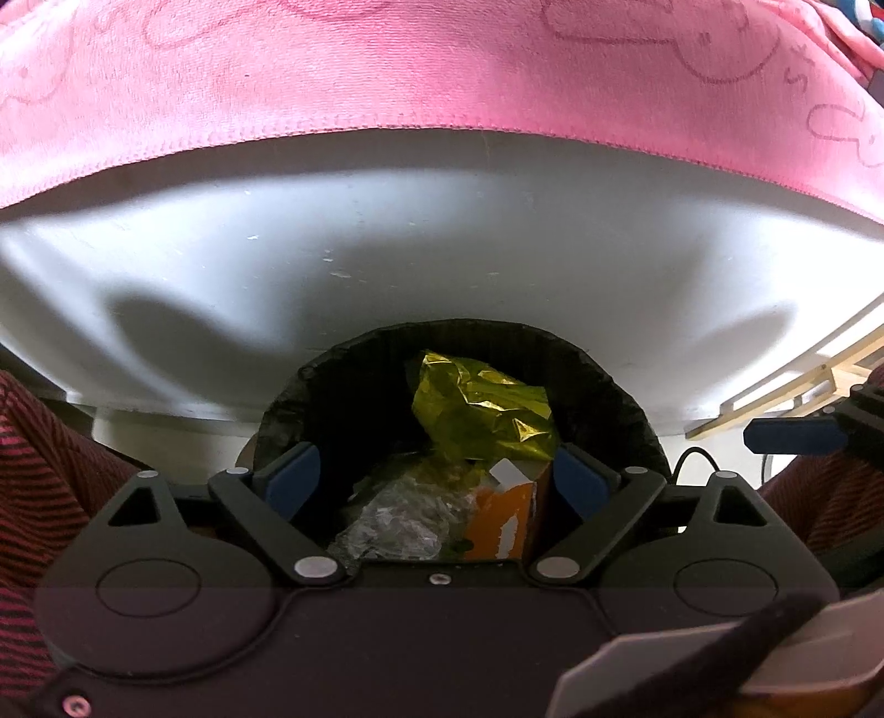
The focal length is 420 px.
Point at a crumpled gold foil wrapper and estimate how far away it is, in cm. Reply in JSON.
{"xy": [480, 408], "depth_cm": 30.3}
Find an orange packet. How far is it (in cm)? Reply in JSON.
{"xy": [503, 519], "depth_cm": 32.2}
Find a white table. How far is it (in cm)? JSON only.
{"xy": [442, 248], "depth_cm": 27.6}
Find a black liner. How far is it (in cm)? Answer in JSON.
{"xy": [497, 331], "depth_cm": 31.4}
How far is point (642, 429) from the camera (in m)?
0.275
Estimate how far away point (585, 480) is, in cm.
11.3
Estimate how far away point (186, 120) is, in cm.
11.9
